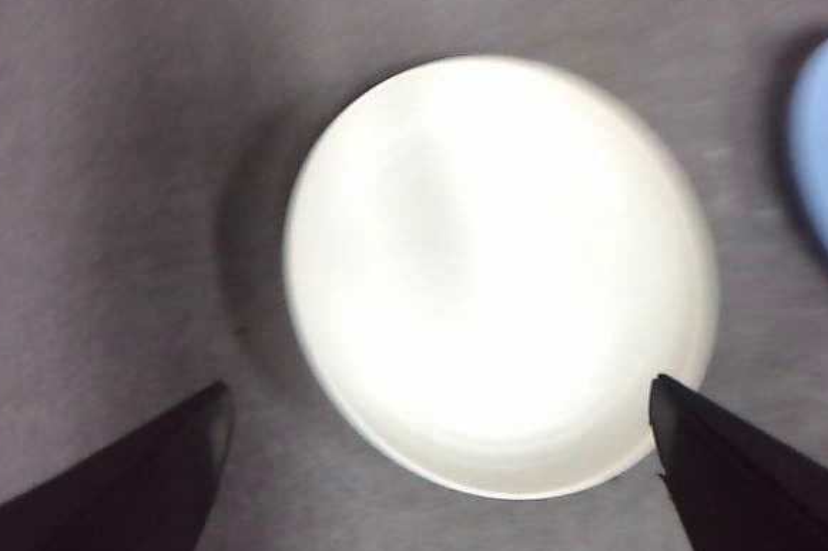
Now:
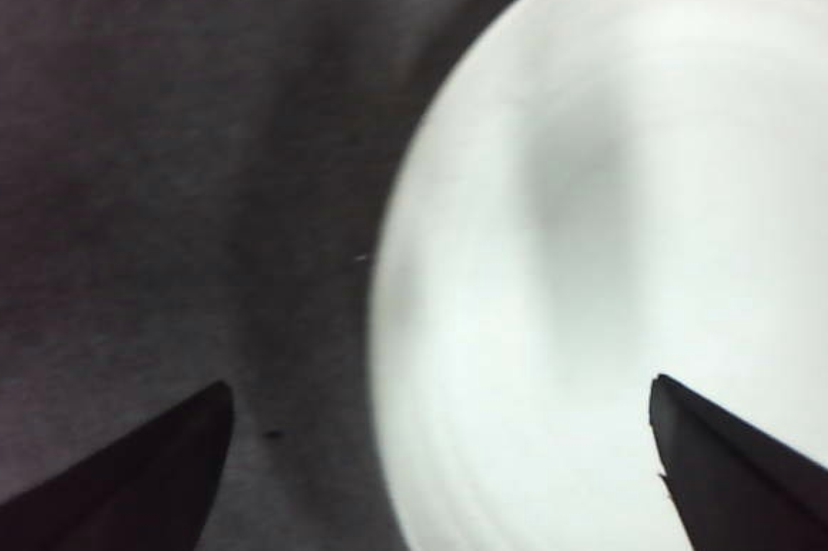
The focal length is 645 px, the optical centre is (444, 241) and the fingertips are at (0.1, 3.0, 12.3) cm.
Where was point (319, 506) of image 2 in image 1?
[269, 369]
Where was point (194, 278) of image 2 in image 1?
[197, 246]
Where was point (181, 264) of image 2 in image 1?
[190, 240]
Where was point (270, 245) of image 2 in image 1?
[236, 231]
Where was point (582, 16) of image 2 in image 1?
[400, 104]
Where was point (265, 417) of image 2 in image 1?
[237, 319]
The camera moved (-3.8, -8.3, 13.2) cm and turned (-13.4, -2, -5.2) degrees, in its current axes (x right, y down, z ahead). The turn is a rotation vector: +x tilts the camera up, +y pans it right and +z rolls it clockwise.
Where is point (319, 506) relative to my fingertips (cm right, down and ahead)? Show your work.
Match in image 1: (269, 369)
Lens distortion: small
With the camera's turn undone = (269, 369) rotated by (13.4, 2, 5.2) degrees = (292, 201)
Shift in y = 201 − 506 = -305 px
Pixels from centre = 201 − 241 = -40 px
Depth = (focal length × move down − pixels from centre × move ahead) ÷ shift = (645 × (-8.3) − (-40) × 13.2) ÷ (-305) = (-5353.5 − (-528)) ÷ (-305) = -4825.5 ÷ (-305) = 15.8 cm
Right of the camera = (x − centre x) × depth ÷ focal length = (319 − 444) × 15.8 ÷ 645 = -3.1 cm
Down from the camera = (y − centre y) × depth ÷ focal length = (506 − 241) × 15.8 ÷ 645 = 6.5 cm
Offset = (right, down, depth) − fingertips = (-3.1, 6.5, 15.8) − (0.1, 3.0, 12.3) = (-3.2, 3.5, 3.5) cm
Between the fingers? no
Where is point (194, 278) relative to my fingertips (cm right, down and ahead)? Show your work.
Match in image 1: (197, 246)
Lens distortion: small
With the camera's turn undone = (197, 246) rotated by (13.4, 2, 5.2) degrees = (223, 72)
Shift in y = 72 − 278 = -206 px
Pixels from centre = 72 − 241 = -169 px
Depth = (focal length × move down − pixels from centre × move ahead) ÷ shift = (645 × (-8.3) − (-169) × 13.2) ÷ (-206) = (-5353.5 − (-2230.8)) ÷ (-206) = -3122.7 ÷ (-206) = 15.2 cm
Right of the camera = (x − centre x) × depth ÷ focal length = (194 − 444) × 15.2 ÷ 645 = -5.9 cm
Down from the camera = (y − centre y) × depth ÷ focal length = (278 − 241) × 15.2 ÷ 645 = 0.9 cm
Offset = (right, down, depth) − fingertips = (-5.9, 0.9, 15.2) − (0.1, 3.0, 12.3) = (-6.0, -2.1, 2.9) cm
Between the fingers? no
